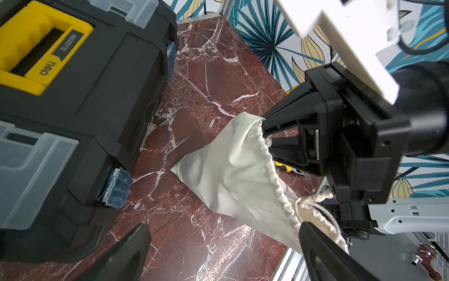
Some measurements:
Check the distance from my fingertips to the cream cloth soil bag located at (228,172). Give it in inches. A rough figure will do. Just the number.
3
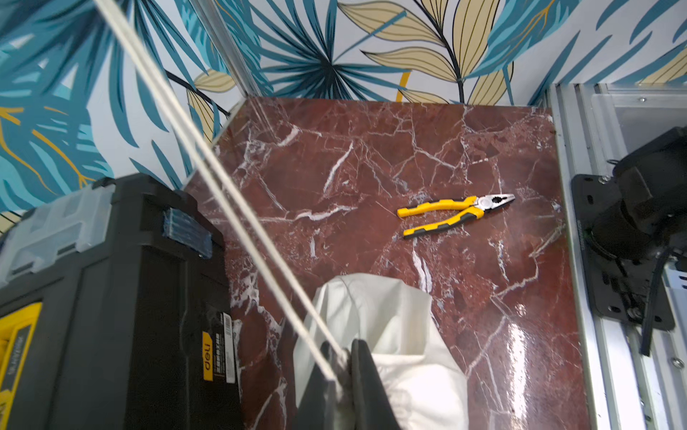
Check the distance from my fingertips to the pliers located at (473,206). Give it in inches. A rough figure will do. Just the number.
14
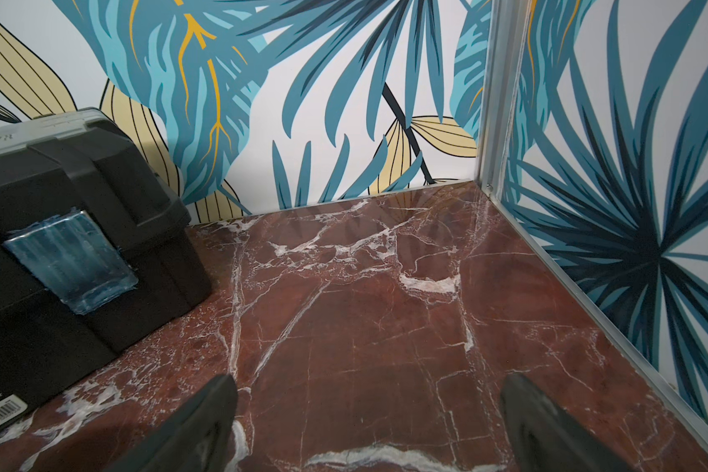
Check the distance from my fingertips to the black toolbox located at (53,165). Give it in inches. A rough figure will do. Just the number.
11
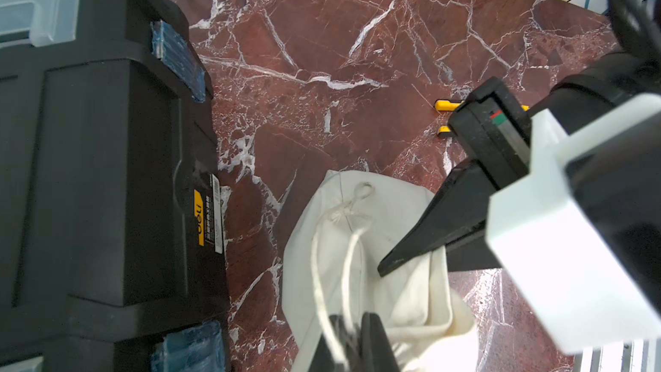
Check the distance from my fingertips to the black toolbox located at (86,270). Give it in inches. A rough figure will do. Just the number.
7
